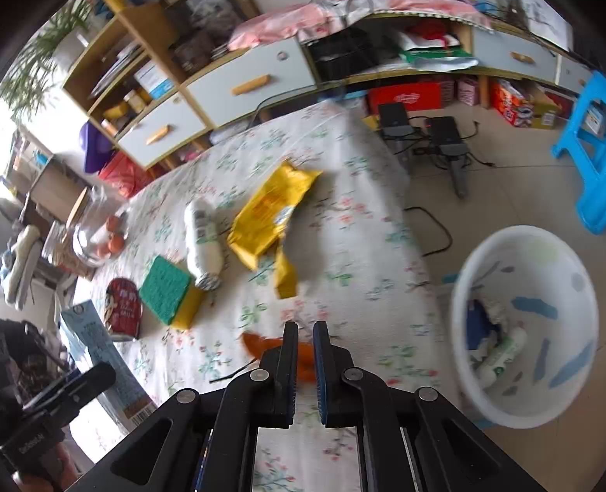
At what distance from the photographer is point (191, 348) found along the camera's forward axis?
21.6 cm

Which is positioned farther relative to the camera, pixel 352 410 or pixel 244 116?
pixel 244 116

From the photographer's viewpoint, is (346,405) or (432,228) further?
(432,228)

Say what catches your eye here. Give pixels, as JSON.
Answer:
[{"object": "white bin", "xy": [526, 325]}]

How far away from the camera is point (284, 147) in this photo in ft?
1.019

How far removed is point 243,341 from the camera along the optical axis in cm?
18.8

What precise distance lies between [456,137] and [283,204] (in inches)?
21.08

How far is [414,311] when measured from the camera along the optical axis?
164 millimetres

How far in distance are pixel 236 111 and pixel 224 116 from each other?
0.156ft

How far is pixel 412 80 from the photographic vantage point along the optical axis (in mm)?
652

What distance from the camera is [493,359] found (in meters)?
0.225

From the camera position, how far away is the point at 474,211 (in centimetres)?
49.7

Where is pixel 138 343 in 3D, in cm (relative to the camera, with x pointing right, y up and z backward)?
(-22.4, -12.6, -24.9)

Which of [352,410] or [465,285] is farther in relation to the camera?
[465,285]

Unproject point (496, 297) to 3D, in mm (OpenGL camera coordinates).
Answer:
(292, -70, -268)

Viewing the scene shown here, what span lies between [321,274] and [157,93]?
881 millimetres

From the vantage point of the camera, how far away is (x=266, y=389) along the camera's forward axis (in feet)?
0.238

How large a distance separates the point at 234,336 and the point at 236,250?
0.272 feet
